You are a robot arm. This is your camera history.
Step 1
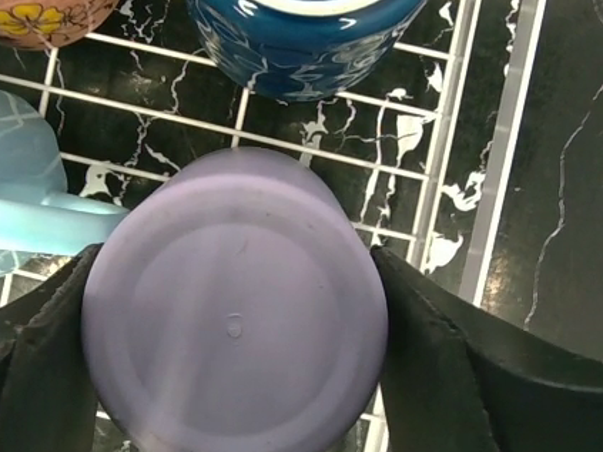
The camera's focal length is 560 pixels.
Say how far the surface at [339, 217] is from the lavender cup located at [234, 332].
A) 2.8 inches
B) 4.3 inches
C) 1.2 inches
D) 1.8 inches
C
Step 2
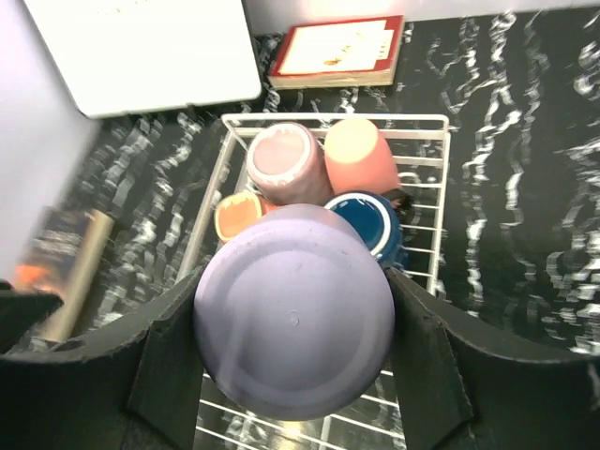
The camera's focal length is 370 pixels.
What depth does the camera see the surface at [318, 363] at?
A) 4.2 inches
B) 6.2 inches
A
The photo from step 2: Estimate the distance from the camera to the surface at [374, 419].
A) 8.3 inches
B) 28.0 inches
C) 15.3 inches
C
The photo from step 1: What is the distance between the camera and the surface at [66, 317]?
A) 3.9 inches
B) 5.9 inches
A
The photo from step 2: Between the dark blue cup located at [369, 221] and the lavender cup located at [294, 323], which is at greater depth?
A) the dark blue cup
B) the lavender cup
A
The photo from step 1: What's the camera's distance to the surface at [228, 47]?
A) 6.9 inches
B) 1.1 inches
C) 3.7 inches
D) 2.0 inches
A
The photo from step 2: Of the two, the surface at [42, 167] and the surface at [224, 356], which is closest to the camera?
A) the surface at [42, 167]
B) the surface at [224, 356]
B
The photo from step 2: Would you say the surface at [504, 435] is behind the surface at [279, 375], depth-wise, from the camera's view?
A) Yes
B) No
B
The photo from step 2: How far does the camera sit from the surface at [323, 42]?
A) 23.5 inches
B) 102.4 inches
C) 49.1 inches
A
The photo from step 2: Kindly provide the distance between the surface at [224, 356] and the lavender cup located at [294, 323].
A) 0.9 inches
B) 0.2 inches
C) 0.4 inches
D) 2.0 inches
A
